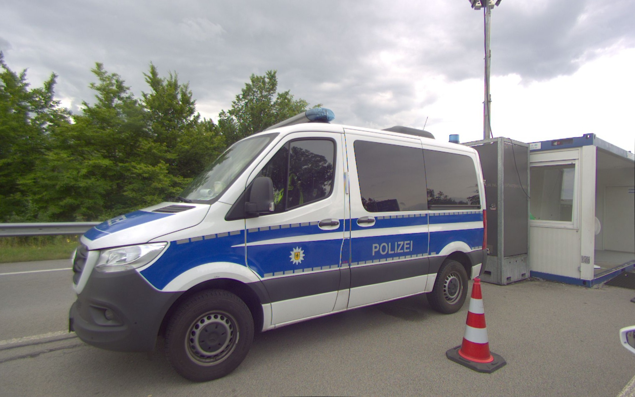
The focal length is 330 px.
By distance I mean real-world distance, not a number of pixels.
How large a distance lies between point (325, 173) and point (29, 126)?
46.5ft

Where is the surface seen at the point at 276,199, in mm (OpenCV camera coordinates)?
(-639, -20, 4788)

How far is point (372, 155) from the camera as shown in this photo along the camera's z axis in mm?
3828

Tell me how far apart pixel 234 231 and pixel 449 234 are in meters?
2.95

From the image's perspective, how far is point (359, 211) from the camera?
3.55m

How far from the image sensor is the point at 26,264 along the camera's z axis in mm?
6643

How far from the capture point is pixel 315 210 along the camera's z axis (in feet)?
10.6

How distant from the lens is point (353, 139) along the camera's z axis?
11.9ft

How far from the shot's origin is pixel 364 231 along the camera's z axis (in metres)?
3.58

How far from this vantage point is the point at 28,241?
9.70 metres

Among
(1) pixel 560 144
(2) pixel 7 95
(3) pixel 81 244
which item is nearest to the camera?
(3) pixel 81 244

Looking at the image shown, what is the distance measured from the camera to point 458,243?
4.51 metres

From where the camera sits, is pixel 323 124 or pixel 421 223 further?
pixel 421 223

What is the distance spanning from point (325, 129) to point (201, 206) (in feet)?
4.87

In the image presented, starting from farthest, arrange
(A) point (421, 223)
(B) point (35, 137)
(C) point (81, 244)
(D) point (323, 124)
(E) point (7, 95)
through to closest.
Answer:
(B) point (35, 137) → (E) point (7, 95) → (A) point (421, 223) → (D) point (323, 124) → (C) point (81, 244)

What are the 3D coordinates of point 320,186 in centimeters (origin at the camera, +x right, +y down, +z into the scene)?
(1, -15, 354)

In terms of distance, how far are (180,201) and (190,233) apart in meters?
0.34

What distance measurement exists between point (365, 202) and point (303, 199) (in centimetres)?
78

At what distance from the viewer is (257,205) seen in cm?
474

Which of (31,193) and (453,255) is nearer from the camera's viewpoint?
(453,255)

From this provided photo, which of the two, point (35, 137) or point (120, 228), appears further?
point (35, 137)

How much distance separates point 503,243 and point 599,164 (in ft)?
23.6

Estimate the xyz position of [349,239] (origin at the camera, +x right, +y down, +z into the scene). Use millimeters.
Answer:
(317, 394, 3458)
